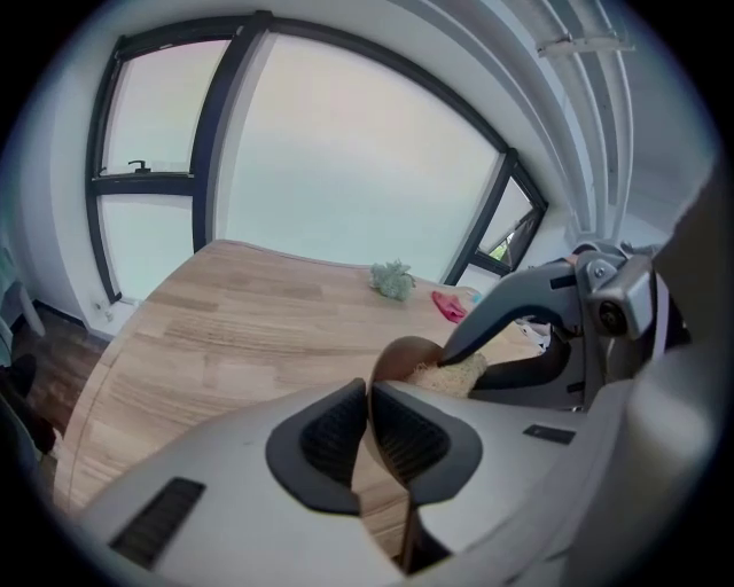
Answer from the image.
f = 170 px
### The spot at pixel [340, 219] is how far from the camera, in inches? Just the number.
34.3

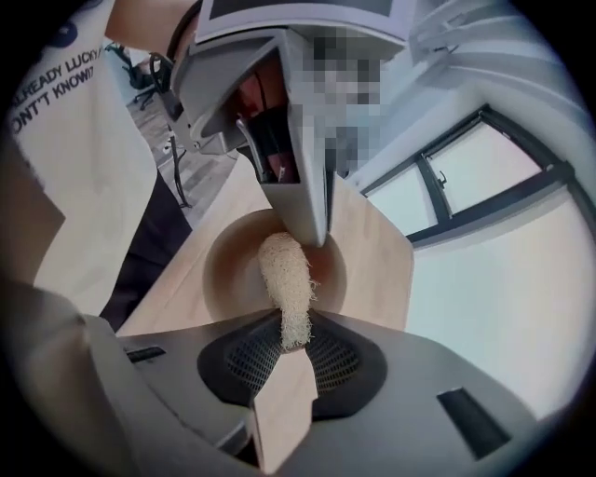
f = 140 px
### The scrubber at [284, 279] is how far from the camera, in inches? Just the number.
4.1

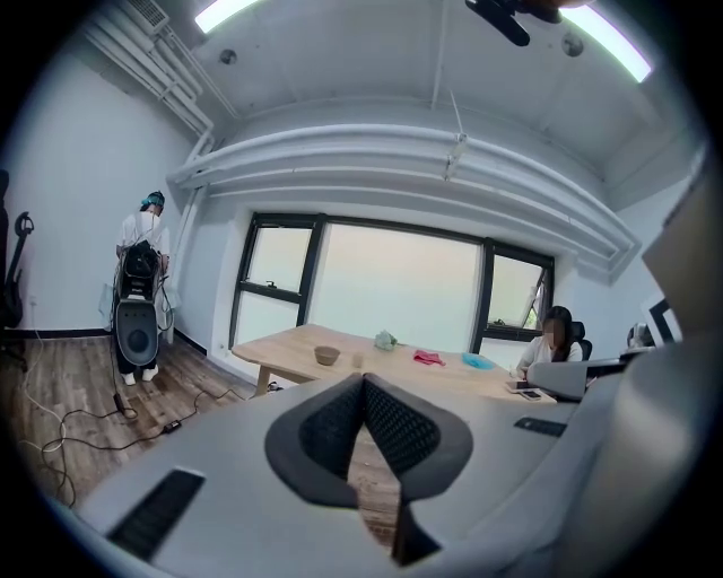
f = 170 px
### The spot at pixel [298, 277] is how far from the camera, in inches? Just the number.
65.9

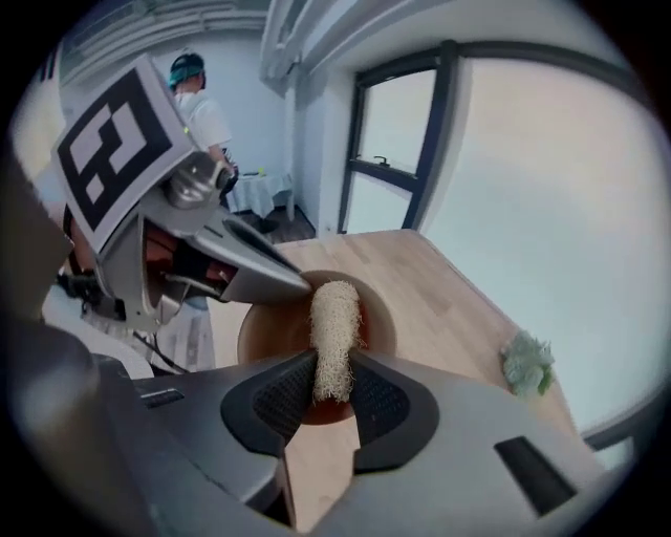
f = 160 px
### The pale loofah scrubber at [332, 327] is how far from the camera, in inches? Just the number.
4.2

